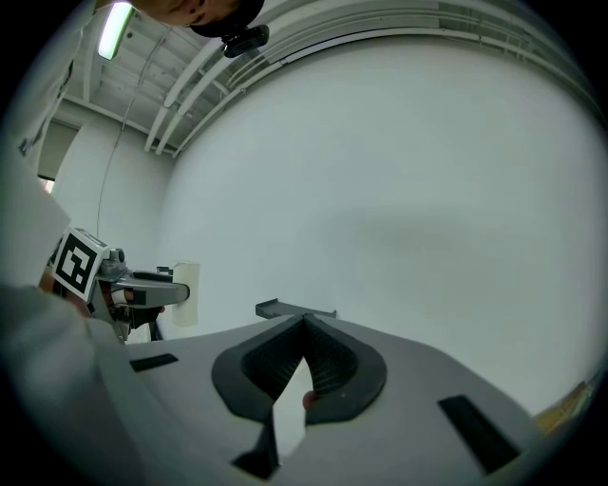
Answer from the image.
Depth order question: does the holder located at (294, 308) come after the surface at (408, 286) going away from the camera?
yes
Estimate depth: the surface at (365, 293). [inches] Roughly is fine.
approximately 11 inches
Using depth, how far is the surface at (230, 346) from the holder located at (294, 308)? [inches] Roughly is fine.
approximately 12 inches
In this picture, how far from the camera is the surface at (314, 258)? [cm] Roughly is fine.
approximately 35 centimetres
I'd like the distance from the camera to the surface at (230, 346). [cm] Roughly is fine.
approximately 6 centimetres
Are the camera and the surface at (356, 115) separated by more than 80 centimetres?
no
